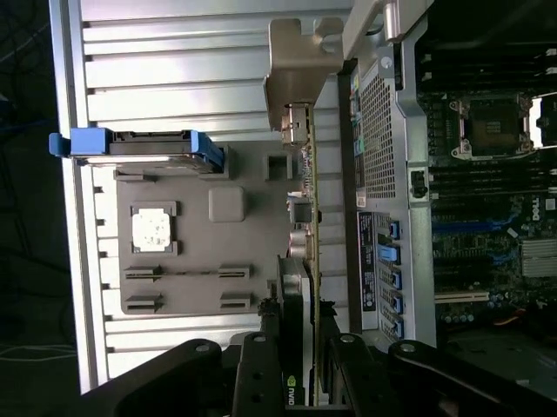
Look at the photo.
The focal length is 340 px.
The z-distance from the camera to the spot at <388, 166> is 28.9 centimeters.
By my estimate, the spot at <189, 29> is 41.0 centimeters from the camera.
A string stretched from the spot at <79, 215> to the spot at <388, 166> would measure 36.2 centimeters.
